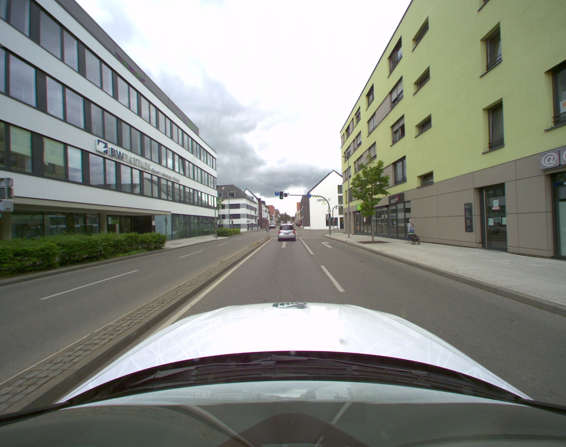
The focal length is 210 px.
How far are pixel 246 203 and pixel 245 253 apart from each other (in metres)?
50.5

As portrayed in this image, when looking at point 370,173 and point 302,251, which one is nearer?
point 302,251

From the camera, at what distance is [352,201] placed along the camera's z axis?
2889cm

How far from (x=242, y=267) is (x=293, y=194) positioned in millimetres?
22633

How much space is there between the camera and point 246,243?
1775 centimetres

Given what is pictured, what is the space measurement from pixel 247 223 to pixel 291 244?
4591 cm

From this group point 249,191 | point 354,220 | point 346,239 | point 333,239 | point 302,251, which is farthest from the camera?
point 249,191

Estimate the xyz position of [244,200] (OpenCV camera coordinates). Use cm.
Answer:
(-1161, -600, 5807)

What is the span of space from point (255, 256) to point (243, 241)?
37.6 feet

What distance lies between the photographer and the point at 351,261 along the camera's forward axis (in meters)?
8.42

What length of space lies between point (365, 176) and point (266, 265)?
1086 centimetres

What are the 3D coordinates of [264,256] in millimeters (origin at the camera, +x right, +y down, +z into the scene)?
(-1043, 1599, 9977)

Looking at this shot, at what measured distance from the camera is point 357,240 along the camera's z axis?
16.9 metres

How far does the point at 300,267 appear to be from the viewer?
7.43 meters

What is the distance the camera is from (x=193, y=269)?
735 centimetres

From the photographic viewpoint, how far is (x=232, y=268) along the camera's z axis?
23.9 ft

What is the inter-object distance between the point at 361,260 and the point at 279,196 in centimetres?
2151

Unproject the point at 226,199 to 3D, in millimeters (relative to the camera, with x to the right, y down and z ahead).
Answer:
(-16528, -6249, 58099)

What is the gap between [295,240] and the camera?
62.6 ft

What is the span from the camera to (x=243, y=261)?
28.4ft

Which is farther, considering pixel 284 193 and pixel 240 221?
pixel 240 221

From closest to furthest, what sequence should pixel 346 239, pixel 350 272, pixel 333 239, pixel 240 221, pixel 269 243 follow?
1. pixel 350 272
2. pixel 269 243
3. pixel 346 239
4. pixel 333 239
5. pixel 240 221

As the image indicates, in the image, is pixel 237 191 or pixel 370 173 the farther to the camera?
pixel 237 191
